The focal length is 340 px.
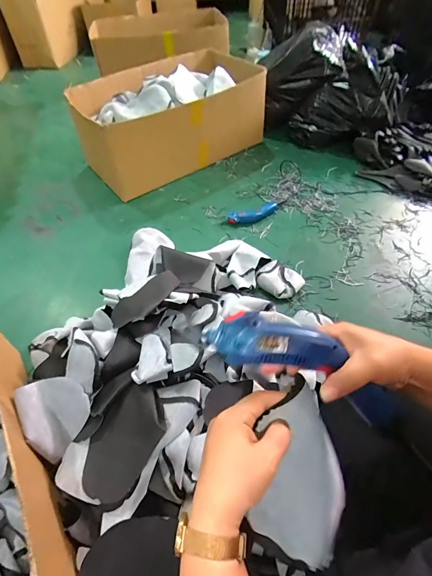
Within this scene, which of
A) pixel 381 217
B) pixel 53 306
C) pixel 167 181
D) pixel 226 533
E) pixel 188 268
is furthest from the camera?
pixel 167 181

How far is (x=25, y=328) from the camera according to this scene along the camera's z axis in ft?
3.621

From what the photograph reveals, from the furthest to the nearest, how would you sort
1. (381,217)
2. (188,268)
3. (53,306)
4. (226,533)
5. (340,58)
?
(340,58)
(381,217)
(53,306)
(188,268)
(226,533)

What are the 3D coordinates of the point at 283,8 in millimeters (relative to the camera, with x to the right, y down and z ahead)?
(423, -1752, 2111)

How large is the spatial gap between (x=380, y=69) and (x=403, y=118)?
0.250 meters

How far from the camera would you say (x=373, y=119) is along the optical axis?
60.27 inches

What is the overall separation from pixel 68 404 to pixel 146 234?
69.9cm

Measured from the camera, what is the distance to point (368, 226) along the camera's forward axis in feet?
4.276

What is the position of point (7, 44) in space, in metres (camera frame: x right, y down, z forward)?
(-1.335, -1.561, 2.158)

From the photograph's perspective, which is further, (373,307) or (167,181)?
(167,181)

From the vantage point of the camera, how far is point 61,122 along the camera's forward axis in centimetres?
182.1

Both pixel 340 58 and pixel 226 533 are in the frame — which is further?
pixel 340 58

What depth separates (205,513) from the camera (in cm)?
26.9

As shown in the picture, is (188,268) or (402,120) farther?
(402,120)

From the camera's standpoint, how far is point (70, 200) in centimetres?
139.8

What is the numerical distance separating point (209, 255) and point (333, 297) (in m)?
0.423

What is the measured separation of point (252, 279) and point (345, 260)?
0.360 m

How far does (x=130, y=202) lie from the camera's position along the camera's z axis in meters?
1.418

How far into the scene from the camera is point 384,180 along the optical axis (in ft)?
4.875

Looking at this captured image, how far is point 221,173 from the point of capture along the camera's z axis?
153.6 cm

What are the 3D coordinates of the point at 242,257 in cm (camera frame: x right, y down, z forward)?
(9.1, -10.5, 115.0)

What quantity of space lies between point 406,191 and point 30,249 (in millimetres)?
1541

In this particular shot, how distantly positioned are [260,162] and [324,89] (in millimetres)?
483
